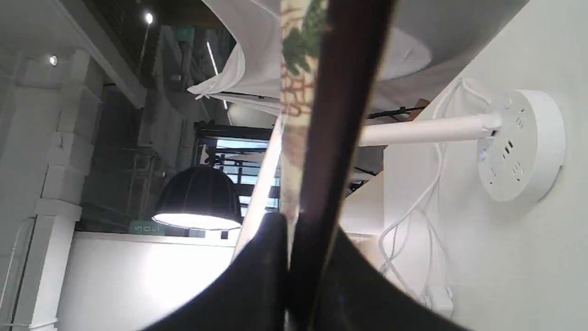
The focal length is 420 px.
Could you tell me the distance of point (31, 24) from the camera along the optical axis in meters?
3.99

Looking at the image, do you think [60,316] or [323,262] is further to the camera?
[60,316]

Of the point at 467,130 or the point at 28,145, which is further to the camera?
the point at 28,145

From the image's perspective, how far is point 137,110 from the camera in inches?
211.96

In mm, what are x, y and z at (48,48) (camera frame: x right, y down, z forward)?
(-2588, -966, 4351)

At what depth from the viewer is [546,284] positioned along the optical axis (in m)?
0.48

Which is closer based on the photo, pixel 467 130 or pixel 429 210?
pixel 467 130

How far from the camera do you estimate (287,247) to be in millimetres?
95

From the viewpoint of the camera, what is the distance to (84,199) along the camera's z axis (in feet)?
14.10

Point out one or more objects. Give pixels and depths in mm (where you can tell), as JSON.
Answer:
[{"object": "lit black pendant shade", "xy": [197, 198], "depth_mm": 3557}, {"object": "white cord", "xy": [431, 186]}]

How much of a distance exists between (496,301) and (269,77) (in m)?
2.03

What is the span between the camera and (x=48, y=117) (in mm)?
4122

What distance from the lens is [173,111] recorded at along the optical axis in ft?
19.83

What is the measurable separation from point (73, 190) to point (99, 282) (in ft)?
3.06

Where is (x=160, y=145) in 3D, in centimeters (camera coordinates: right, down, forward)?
(-188.1, 3.8, 570.4)

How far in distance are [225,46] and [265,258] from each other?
21.620ft

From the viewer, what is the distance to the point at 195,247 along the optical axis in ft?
13.15

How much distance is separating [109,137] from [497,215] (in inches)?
190.87
